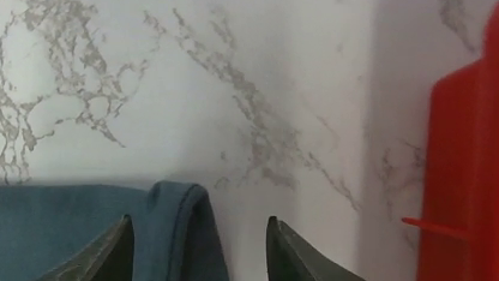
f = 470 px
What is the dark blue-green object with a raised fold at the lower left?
It is a piece of cloth.

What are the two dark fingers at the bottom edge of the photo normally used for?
Grasping and holding objects

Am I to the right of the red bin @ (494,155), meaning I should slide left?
no

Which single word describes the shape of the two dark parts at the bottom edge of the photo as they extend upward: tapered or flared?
Tapered

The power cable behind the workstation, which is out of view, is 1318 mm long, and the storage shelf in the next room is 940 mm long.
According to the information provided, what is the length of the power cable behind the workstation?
The power cable is 1318 mm long.

